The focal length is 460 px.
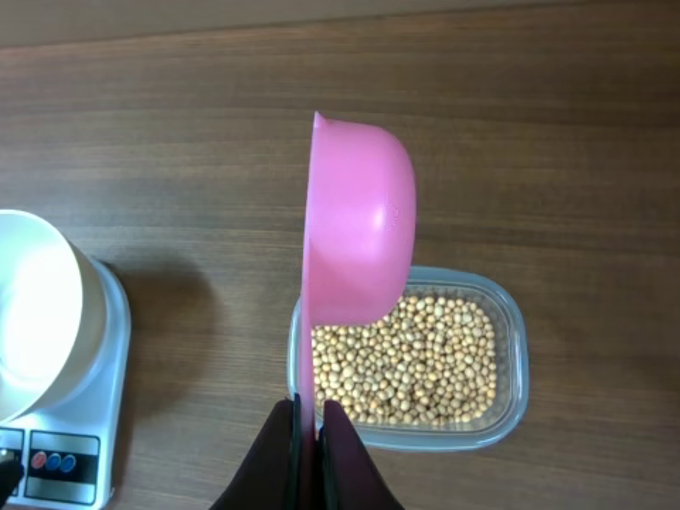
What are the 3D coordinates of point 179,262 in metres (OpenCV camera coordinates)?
(-0.153, 0.007, 0.427)

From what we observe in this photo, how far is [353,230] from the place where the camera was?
0.11 meters

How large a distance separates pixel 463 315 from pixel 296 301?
0.466 feet

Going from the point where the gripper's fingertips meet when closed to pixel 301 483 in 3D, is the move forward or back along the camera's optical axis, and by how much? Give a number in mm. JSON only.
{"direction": "back", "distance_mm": 22}

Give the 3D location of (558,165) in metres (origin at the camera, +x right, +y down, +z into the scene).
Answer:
(0.193, -0.080, 0.418)

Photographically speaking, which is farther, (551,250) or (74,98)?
(74,98)

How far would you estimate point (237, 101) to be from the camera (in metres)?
0.47

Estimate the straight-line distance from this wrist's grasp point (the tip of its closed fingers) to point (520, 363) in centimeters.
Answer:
24.7

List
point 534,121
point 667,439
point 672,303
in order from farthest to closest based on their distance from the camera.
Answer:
point 534,121
point 672,303
point 667,439

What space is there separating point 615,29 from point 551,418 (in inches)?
14.35

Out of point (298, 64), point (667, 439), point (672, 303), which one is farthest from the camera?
point (298, 64)

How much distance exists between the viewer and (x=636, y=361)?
1.208 feet

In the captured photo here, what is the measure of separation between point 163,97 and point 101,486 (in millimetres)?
380

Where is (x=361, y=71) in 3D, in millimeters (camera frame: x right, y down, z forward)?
(22, -185, 465)

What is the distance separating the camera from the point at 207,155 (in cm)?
45.6

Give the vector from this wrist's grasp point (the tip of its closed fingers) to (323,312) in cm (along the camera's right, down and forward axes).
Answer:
(0.2, -2.0, 1.9)

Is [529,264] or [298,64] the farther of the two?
[298,64]

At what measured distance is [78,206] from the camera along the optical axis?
456 mm

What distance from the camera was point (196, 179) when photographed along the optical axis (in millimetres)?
450

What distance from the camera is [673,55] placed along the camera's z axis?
0.43 metres

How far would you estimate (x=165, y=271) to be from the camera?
16.79 inches

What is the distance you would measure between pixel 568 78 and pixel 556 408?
0.30 metres

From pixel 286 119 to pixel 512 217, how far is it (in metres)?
0.23

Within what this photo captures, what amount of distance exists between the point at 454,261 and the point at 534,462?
0.546ft

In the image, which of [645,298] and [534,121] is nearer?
[645,298]

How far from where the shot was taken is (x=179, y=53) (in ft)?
1.62

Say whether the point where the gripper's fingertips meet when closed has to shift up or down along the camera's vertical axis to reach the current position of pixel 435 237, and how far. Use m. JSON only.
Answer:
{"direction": "up", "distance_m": 0.050}
